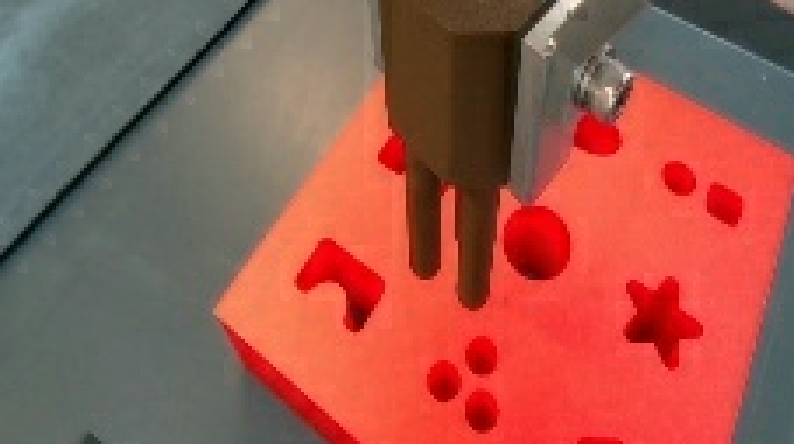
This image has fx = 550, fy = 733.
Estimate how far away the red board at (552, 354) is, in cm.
25.6
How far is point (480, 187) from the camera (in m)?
0.143
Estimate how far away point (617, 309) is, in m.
0.263
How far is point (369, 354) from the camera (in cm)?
25.5
